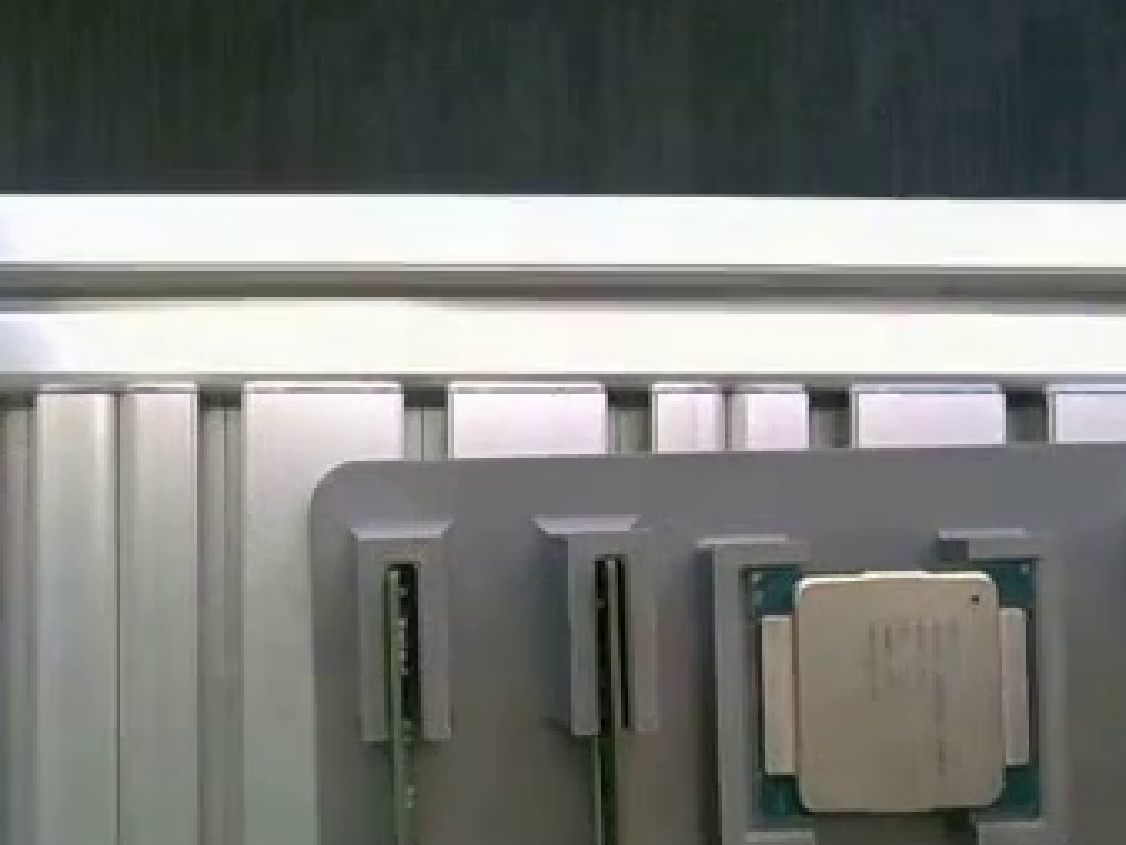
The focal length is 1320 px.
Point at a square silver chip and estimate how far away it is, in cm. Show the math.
Position in the image: (897, 646)
Endpoints: (900, 572), (900, 809)
Size in the image = 809 - 572 = 237 px
Real size ≈ 4.3 cm
Distance from the camera = focal length * real size / size in the image = 1320 * 4.3 / 237 = 23.9 cm
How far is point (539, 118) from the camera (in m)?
1.10
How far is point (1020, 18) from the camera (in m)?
1.13
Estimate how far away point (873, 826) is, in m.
0.25
